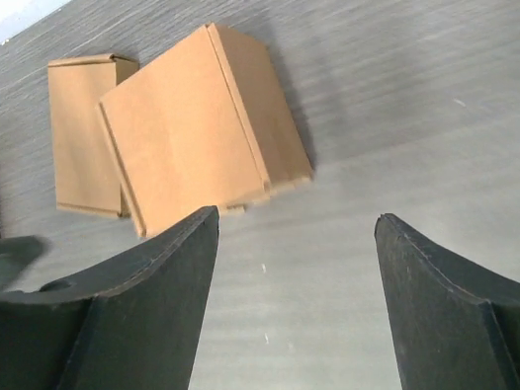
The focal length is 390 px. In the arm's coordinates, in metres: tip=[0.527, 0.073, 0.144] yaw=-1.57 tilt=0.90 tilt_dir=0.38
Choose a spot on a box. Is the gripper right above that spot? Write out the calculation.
Box: at (201, 131)
Spot straight below the gripper: (371, 193)
Offset right in the picture ≈ -0.086 m
Offset up in the picture ≈ 0.037 m
Picture right, in the arm's axes = (cos(yaw), sin(yaw)) = (cos(-1.57), sin(-1.57)) = (0.001, -1.000)
Picture up, in the arm's axes = (-sin(yaw), cos(yaw)) = (1.000, 0.001)
Move = offset right * picture right + offset up * picture up = -0.086 * (0.001, -1.000) + 0.037 * (1.000, 0.001) = (0.037, 0.086) m
Target = tip + move = (0.527, 0.073) + (0.037, 0.086) = (0.564, 0.159) m
Distance to move = sqrt(0.037^2 + 0.086^2) = 0.094 m
Lined up (within 0.02 m)? 0.094 >= 0.02, so no
